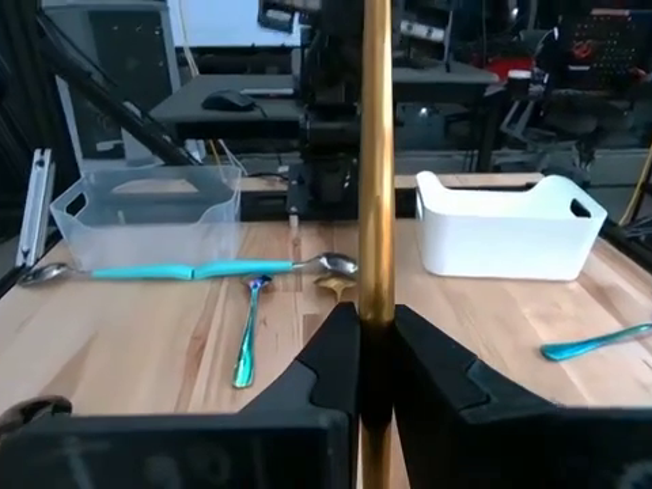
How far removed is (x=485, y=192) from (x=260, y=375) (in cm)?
37.8

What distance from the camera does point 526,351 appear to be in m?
0.391

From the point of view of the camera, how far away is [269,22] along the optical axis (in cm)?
40.0

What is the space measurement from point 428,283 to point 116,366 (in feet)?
1.048

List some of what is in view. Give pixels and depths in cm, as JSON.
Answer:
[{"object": "gold spoon", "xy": [372, 150], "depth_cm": 10.4}]

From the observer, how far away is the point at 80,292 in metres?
0.472

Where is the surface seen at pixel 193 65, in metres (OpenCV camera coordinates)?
(-0.818, -1.105, 2.725)

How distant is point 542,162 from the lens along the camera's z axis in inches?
126.88

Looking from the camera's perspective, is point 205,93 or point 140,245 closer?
point 140,245

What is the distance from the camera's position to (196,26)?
2709mm

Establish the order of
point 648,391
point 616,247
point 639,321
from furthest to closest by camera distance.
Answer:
point 616,247 > point 639,321 > point 648,391

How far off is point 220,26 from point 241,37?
0.134m

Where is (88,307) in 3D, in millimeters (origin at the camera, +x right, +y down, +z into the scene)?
(-240, 64, 448)

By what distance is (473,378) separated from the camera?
67 mm

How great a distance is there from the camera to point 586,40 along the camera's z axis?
1896 mm

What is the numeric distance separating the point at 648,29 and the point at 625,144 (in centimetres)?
118.1

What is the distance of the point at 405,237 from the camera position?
590mm

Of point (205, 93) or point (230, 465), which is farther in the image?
point (205, 93)
